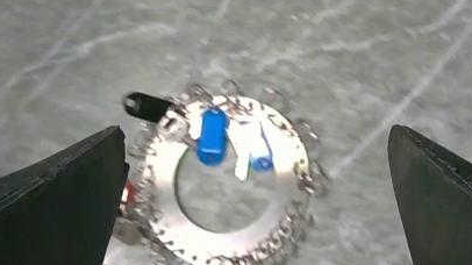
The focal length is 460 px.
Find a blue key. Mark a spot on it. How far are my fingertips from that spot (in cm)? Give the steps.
Where the fingertips would meet: at (254, 137), depth: about 14.9 cm
Blue key: at (212, 141), depth: about 38.2 cm
Forward = object depth - fingertip depth = 38.2 - 14.9 = 23.3 cm
Right of the fingertips: about -4.4 cm
Down from the fingertips: about 3.2 cm
Total distance = sqrt(forward^2 + right^2 + down^2) = sqrt(23.3^2 + (-4.4)^2 + 3.2^2) = 23.9 cm
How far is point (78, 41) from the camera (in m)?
0.451
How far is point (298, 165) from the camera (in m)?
0.371
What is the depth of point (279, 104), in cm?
39.3
